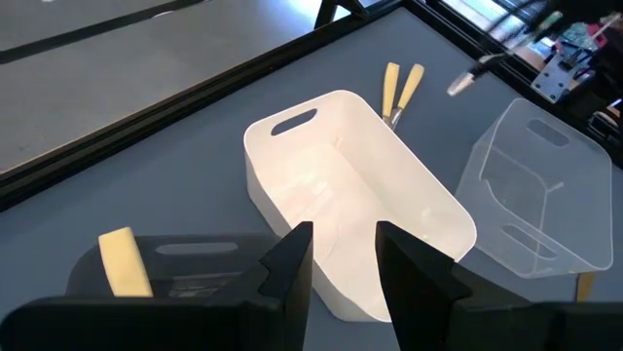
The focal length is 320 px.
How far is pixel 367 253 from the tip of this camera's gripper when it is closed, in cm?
22.9

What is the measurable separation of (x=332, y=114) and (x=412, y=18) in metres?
0.38

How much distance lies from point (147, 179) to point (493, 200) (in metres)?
0.34

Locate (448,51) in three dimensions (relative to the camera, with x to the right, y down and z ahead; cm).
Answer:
(24.2, -23.1, 56.7)

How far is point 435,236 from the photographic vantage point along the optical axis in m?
0.31

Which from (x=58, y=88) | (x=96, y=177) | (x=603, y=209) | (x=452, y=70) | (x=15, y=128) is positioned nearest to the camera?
(x=96, y=177)

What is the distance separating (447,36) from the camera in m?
0.59

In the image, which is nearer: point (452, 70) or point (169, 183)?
point (169, 183)

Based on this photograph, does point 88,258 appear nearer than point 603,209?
Yes

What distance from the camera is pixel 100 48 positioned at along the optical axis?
4.604 ft

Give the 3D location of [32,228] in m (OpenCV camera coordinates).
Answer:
(-0.237, 0.042, 0.262)

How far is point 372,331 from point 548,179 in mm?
351

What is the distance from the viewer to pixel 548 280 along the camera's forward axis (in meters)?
0.37

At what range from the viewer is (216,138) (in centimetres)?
35.2

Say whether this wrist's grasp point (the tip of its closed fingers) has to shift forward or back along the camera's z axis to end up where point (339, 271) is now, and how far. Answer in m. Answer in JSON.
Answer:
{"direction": "forward", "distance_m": 0.200}

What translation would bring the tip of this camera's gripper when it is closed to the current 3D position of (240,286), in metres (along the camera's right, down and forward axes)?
(-0.025, 0.002, -0.047)

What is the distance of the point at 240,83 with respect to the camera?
39.0 centimetres

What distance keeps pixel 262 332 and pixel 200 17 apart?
197.0 cm

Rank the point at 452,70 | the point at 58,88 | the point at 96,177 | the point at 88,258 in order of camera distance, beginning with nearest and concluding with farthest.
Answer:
1. the point at 88,258
2. the point at 96,177
3. the point at 452,70
4. the point at 58,88

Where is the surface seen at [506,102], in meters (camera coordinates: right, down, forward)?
(0.327, -0.129, 0.532)

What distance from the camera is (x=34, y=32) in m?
1.35

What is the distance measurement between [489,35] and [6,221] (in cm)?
75.0

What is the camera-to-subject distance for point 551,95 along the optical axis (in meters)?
0.55

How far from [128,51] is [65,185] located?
1441 millimetres

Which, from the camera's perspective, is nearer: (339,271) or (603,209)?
(339,271)

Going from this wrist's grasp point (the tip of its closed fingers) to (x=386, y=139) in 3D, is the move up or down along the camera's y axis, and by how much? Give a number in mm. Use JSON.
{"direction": "up", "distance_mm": 58}

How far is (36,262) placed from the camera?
0.824ft
